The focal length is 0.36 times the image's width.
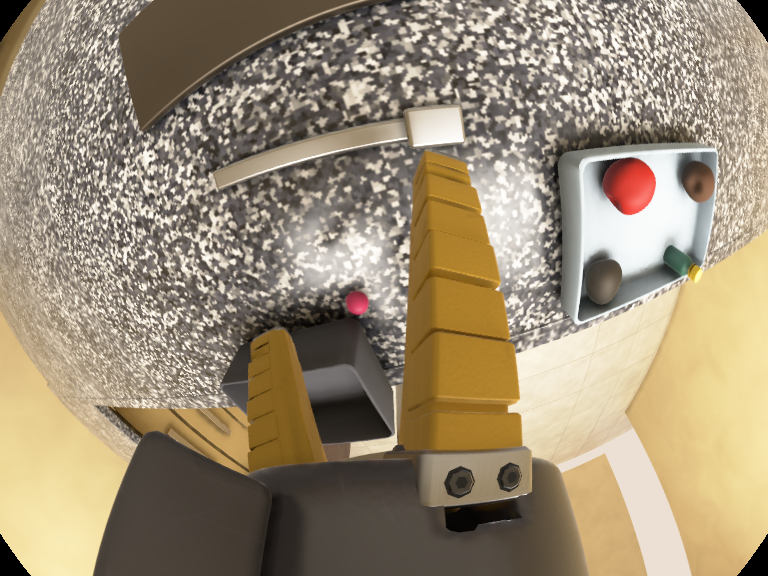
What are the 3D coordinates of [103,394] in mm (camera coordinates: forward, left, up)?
(366, 658, -250)

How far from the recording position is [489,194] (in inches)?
6.91

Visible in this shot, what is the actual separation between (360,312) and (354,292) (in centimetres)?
1.6

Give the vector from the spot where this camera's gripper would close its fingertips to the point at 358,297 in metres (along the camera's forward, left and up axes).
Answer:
(0.066, 0.023, 0.003)

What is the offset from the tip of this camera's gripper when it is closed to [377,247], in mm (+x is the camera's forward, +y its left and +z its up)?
(57, 9, 40)

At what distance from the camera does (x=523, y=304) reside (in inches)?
8.83

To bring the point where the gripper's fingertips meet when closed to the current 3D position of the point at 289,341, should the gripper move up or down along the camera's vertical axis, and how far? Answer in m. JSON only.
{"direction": "down", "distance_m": 0.018}

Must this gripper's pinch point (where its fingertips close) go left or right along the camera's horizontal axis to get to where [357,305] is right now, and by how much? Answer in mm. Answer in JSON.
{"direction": "left", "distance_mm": 24}

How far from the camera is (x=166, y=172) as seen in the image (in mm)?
158

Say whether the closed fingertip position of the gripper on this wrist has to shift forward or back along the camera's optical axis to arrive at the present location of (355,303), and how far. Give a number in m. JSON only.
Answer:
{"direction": "forward", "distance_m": 0.064}

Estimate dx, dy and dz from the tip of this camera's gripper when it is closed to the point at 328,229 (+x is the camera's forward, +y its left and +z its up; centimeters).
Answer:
(4.9, 4.3, 5.2)

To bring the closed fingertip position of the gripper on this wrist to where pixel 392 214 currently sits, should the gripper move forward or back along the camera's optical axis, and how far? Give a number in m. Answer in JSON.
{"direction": "forward", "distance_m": 0.044}

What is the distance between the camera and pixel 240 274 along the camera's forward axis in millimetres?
208

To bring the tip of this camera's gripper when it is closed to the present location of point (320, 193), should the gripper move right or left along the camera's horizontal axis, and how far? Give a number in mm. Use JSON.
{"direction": "left", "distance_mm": 47}

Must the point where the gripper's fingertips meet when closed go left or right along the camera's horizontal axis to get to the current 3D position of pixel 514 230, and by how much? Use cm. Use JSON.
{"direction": "right", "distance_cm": 9.5}

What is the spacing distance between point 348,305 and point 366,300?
0.047ft

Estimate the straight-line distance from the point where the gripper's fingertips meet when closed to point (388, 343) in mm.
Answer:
112

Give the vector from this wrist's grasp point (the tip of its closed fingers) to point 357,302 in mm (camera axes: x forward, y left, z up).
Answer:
(64, 24, -1)

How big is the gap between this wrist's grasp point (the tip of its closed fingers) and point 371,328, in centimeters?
10.0

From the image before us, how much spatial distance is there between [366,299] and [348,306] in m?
0.015
